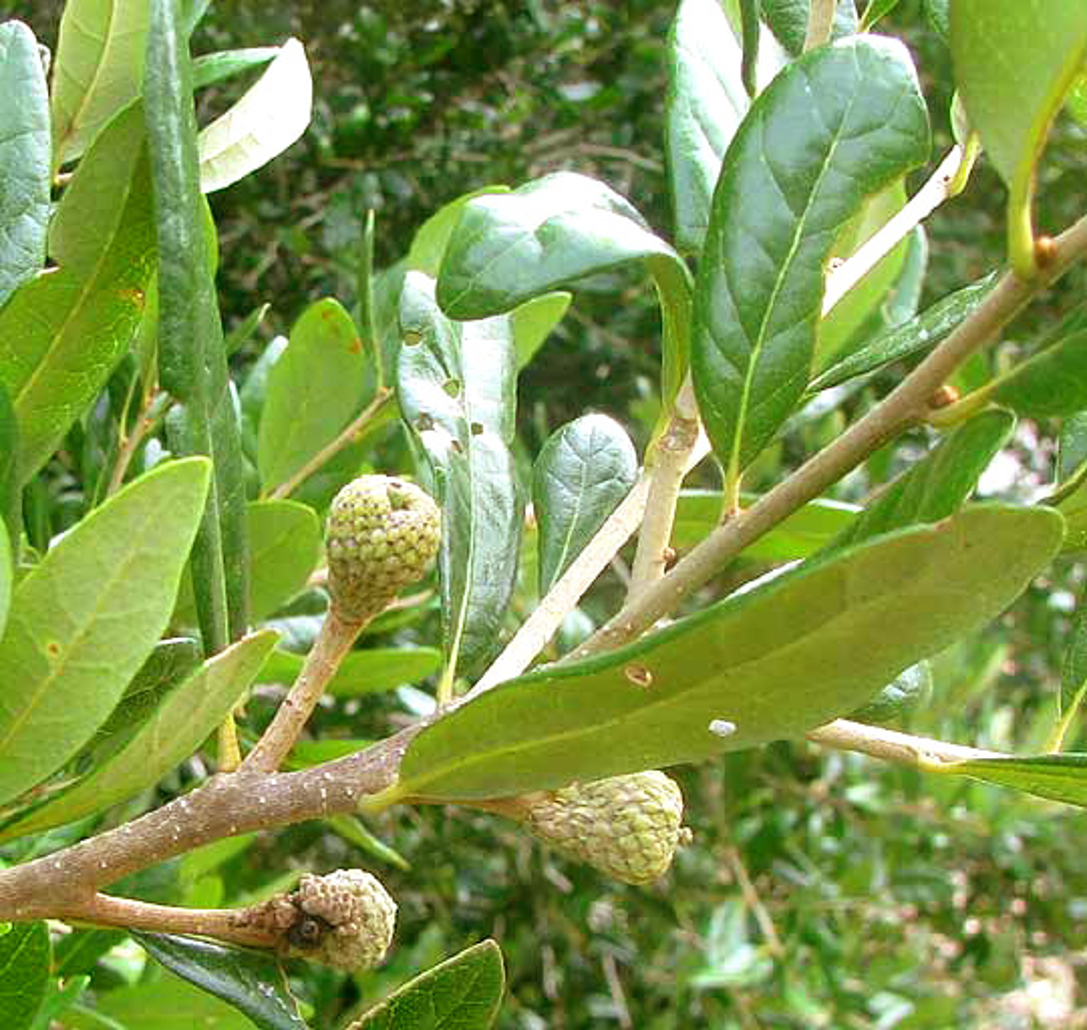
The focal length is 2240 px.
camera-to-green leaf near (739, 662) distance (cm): 19.7
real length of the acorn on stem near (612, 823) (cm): 1.7
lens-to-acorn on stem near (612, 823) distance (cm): 22.9
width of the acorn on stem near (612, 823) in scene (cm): 1.0
